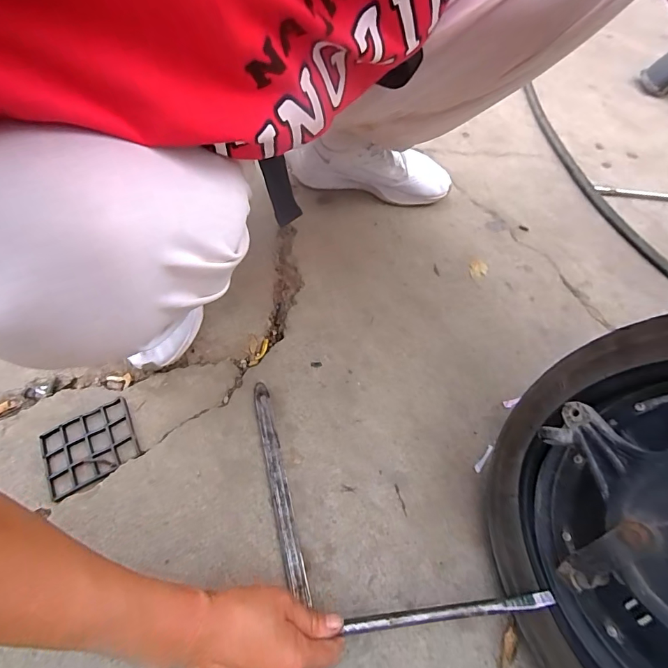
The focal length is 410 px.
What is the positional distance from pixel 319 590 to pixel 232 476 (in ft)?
0.46

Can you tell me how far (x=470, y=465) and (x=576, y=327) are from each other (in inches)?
10.94

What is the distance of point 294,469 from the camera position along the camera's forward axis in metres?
0.45

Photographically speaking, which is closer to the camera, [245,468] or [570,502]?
[570,502]

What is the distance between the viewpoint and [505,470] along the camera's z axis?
0.41 m

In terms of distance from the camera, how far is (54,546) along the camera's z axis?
0.842 feet

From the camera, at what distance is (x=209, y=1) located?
14.2 cm

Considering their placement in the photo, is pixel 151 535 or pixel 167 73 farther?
pixel 151 535

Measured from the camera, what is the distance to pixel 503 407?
0.52 m

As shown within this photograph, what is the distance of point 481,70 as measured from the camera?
0.39m

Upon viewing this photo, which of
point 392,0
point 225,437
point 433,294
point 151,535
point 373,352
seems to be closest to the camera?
point 392,0

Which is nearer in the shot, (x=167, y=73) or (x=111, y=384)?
(x=167, y=73)

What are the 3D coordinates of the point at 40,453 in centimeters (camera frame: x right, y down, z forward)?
(-33.3, 13.5, 44.2)

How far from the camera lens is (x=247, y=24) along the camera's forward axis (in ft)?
0.53

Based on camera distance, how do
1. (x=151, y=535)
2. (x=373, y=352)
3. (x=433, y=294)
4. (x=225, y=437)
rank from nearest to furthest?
(x=151, y=535)
(x=225, y=437)
(x=373, y=352)
(x=433, y=294)

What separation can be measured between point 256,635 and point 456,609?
0.578ft

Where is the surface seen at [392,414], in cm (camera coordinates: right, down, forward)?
(7.0, 9.8, 49.8)

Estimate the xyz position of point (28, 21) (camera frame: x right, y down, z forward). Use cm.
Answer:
(-9.7, -9.9, 12.4)

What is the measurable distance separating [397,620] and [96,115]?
41.1 cm

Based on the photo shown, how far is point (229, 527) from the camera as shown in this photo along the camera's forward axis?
16.07 inches

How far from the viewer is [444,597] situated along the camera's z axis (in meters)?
0.40

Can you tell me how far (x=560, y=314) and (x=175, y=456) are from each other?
55.5 centimetres

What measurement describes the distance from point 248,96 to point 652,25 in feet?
4.96
